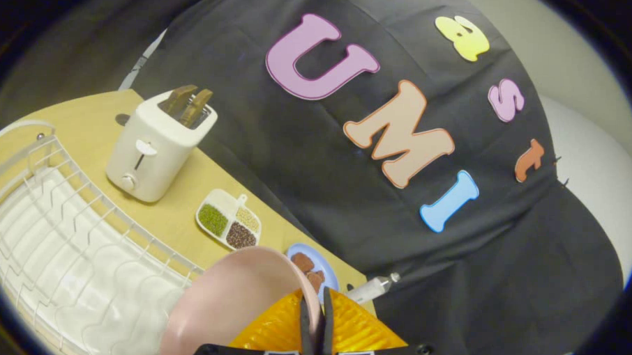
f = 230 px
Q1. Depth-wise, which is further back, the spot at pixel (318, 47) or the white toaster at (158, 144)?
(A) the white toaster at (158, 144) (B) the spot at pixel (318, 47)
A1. B

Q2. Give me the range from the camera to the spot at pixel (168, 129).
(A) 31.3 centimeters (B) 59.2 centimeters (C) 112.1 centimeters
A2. A

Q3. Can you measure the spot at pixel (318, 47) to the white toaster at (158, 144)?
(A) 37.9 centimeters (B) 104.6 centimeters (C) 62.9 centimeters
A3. C

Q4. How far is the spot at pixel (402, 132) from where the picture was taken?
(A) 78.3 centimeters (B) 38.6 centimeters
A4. A

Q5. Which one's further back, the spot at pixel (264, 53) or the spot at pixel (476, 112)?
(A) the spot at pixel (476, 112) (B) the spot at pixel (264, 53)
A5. A

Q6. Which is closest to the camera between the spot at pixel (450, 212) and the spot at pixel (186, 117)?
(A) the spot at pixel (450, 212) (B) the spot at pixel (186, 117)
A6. B

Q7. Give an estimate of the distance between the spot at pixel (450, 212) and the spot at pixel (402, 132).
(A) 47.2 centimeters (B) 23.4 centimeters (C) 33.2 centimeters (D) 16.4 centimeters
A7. A

